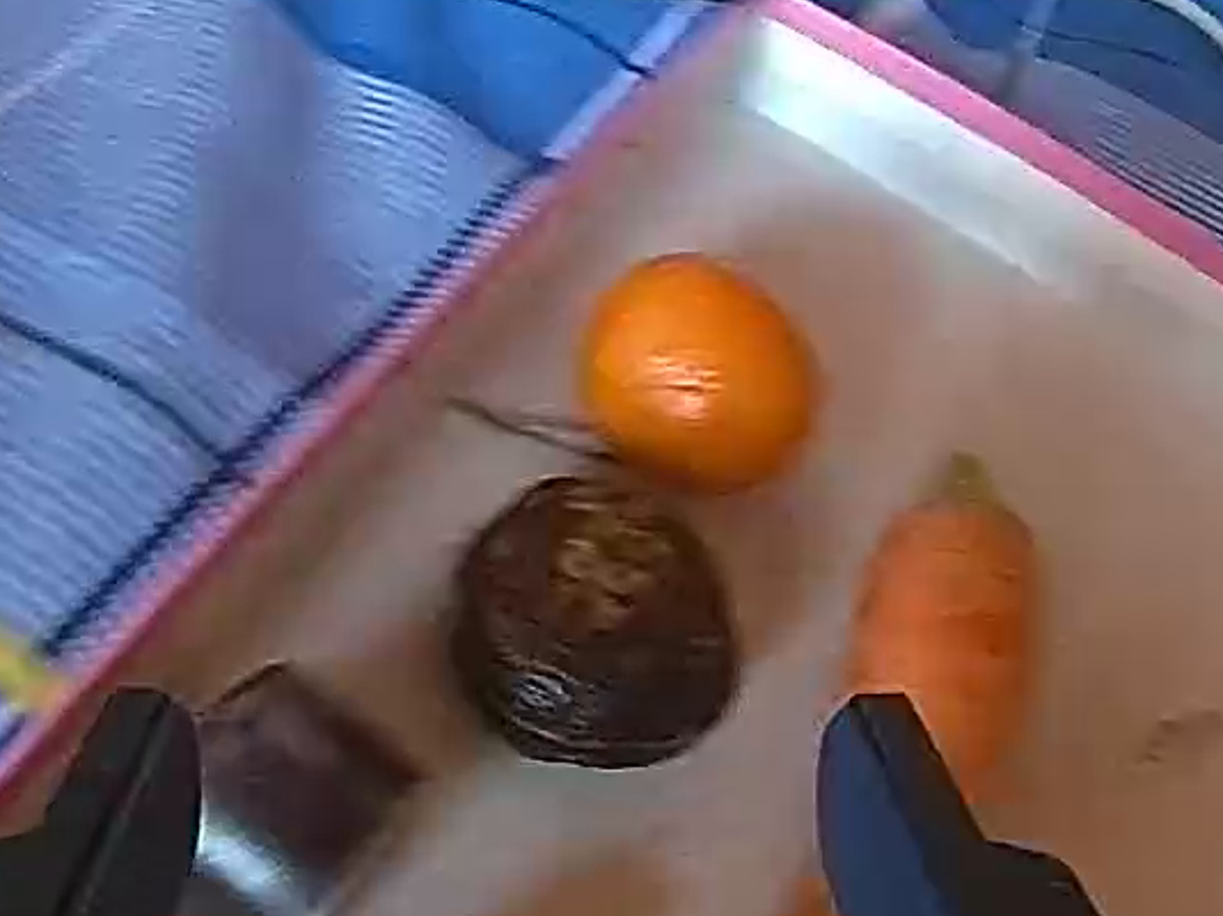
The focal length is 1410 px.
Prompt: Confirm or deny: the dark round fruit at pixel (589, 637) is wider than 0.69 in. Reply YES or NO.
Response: YES

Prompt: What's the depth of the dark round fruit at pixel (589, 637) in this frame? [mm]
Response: 182

